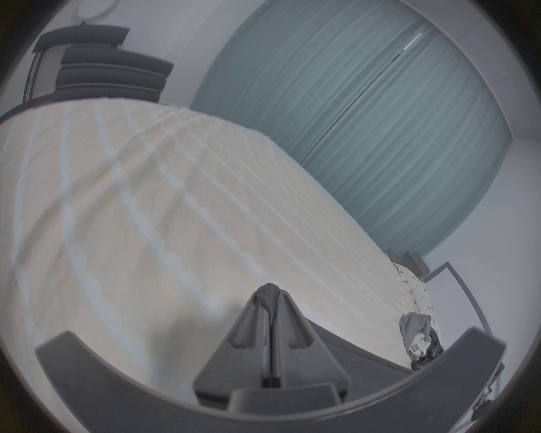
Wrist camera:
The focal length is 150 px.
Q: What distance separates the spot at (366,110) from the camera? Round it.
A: 37 in
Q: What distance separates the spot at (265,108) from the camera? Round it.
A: 49 in
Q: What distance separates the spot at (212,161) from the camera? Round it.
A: 12 in
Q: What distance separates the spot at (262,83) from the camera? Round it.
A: 46 in
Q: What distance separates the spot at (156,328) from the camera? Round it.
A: 3 in
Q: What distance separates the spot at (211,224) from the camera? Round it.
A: 7 in
